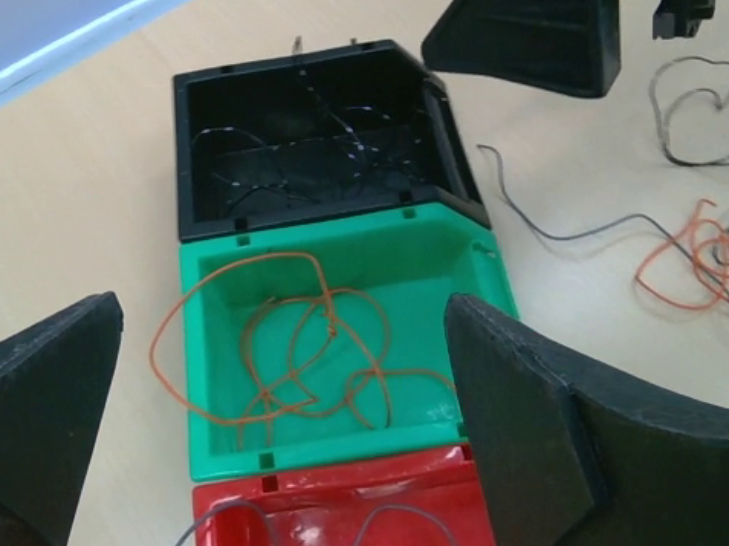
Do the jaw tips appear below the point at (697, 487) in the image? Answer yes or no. no
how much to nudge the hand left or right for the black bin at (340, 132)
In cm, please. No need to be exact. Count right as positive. +3
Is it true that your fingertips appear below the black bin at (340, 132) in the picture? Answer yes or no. yes
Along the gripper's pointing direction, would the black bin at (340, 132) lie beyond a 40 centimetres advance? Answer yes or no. no
